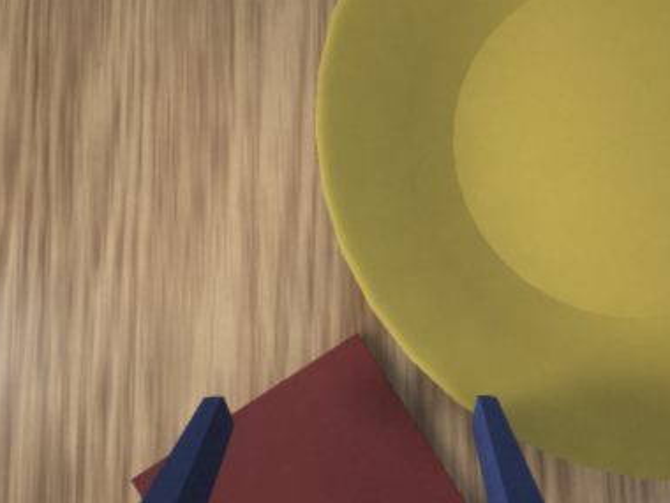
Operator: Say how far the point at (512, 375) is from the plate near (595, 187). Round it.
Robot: 8 cm
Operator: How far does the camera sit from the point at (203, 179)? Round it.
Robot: 16 cm or so.
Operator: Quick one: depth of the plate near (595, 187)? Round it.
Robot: The depth is 14 cm.
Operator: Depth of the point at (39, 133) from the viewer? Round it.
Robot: Close to 17 cm.
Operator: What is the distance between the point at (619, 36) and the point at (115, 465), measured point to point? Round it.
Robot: The distance is about 27 cm.
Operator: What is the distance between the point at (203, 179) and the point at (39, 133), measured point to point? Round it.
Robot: Just about 7 cm.
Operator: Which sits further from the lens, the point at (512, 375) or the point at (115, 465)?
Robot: The point at (115, 465) is the more distant one.
